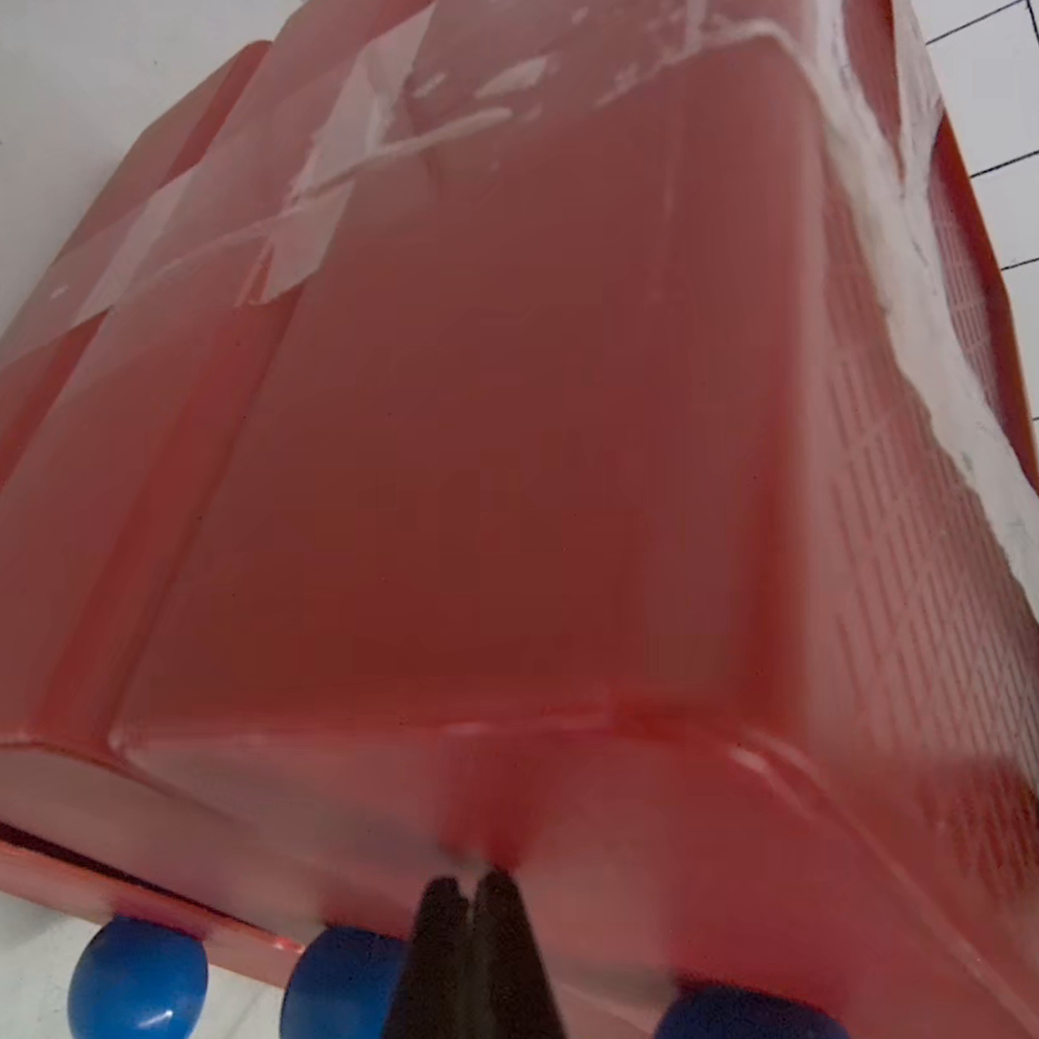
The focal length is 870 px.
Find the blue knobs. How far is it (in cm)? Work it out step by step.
Pixel: (139, 997)
Opposite edges: (71, 980), (198, 1019)
Size in pixels = sqrt((198 - 71)**2 + (1019 - 980)**2) = 133 px
Physical size ~ 3.0 cm
Depth = focal length * physical size / size in pixels = 870 * 3.0 / 133 = 19.6 cm
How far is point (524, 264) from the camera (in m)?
0.095
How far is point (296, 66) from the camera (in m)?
0.194
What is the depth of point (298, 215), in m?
0.143
